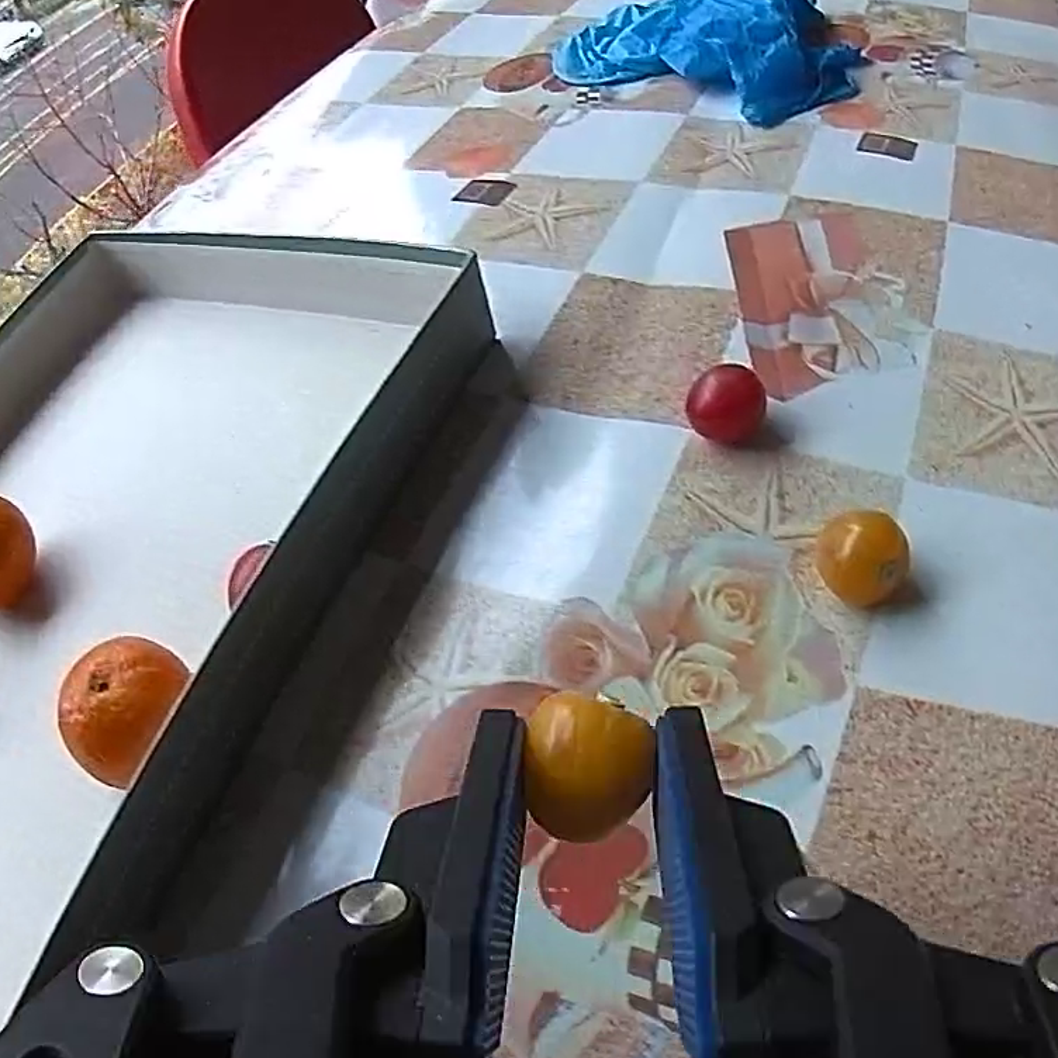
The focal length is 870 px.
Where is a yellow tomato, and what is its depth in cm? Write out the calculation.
Pixel: (585, 763)
Endpoints: (588, 695), (588, 840)
Span in the image = 840 − 695 = 145 px
Physical span ≈ 2.0 cm
Depth = focal length × physical span ÷ span in the image = 870 × 2.0 ÷ 145 = 12.0 cm
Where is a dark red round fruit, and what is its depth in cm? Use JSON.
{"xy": [726, 401], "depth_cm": 23.5}
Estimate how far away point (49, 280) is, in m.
0.32
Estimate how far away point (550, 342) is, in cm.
28.8
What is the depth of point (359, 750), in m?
0.21
